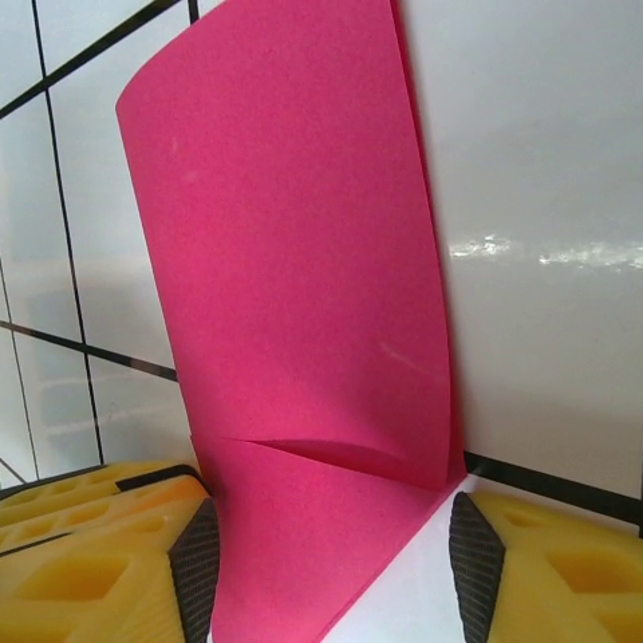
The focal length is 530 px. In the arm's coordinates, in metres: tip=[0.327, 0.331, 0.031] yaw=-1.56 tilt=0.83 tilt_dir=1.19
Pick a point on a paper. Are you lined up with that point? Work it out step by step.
Paper: pixel (268, 127)
Where the gripper would land, going straight down: (393, 490)
Error right in the image ≈ -0.030 m
Error up in the image ≈ 0.072 m
Image right, in the arm's axes = (cos(yaw), sin(yaw)) = (cos(-1.56), sin(-1.56)) = (0.011, -1.000)
Image up, in the arm's axes = (-sin(yaw), cos(yaw)) = (1.000, 0.011)
Move = error right × image right + error up × image up = -0.030 × (0.011, -1.000) + 0.072 × (1.000, 0.011) = (0.072, 0.031) m
New position = tip + move = (0.327, 0.331) + (0.072, 0.031) = (0.399, 0.362) m
Distance to move = √(0.072² + 0.031²) = 0.078 m
Lined up (within 0.02 m)? 0.078 ≥ 0.02, so no
